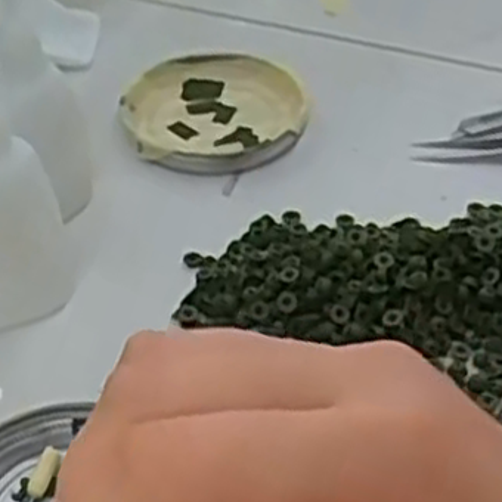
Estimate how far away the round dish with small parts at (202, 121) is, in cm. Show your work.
Opposite edges: (119, 113), (307, 113)
Actual span ~ 8.3 cm
Span in the image = 307 - 119 = 188 px
Focal length ~ 1030 px
Distance from the camera = focal length * actual span / span in the image = 1030 * 8.3 / 188 = 45.5 cm
